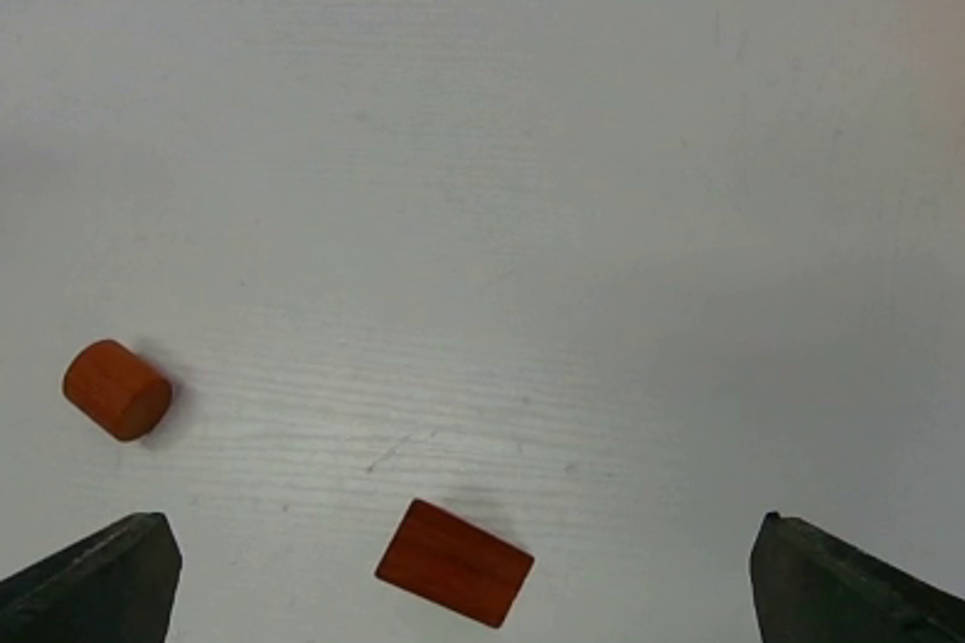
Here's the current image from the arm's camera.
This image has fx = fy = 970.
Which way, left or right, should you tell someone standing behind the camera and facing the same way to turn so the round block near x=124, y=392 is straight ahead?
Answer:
left
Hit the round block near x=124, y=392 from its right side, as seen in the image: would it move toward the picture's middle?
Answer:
no
